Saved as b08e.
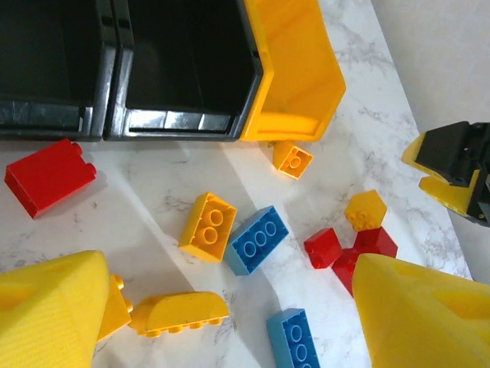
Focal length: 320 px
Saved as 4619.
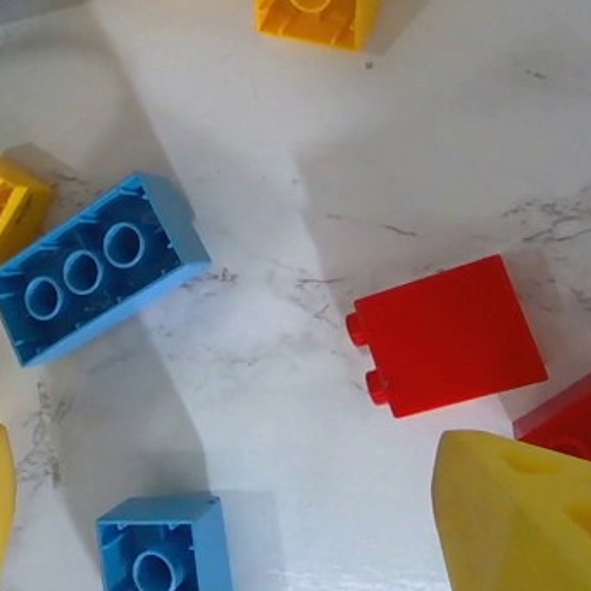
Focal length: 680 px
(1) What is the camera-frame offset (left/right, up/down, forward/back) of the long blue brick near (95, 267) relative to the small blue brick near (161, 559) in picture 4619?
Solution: 2.1 cm to the left, 8.1 cm up and 1.5 cm forward.
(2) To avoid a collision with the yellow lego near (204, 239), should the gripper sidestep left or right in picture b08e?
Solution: Right.
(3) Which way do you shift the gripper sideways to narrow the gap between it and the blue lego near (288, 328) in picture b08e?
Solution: Right.
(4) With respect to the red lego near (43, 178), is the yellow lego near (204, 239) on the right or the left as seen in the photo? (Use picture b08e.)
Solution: Right.
